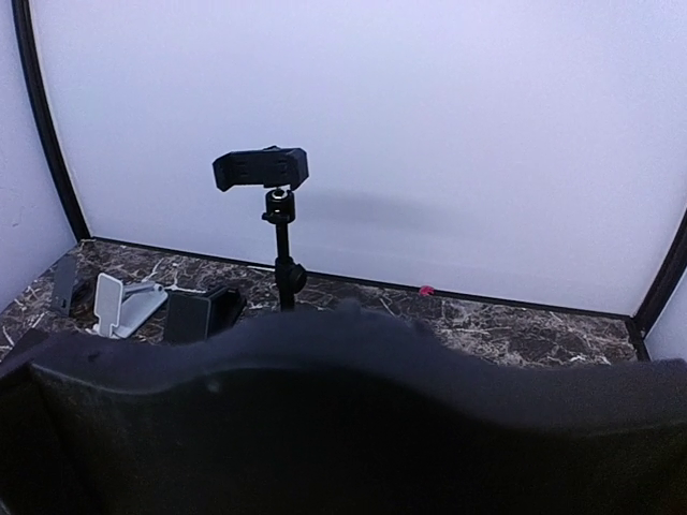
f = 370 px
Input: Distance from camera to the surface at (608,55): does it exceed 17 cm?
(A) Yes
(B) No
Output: (A)
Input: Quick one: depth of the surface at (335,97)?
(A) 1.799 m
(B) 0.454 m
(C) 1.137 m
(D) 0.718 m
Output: (B)
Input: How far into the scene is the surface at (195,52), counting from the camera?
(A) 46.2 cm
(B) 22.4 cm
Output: (A)
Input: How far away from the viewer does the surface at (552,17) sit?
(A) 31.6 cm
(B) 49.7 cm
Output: (A)
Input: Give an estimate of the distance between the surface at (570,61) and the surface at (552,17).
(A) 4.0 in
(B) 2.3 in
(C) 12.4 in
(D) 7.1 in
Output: (B)
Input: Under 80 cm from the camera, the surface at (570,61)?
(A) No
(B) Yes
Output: (B)
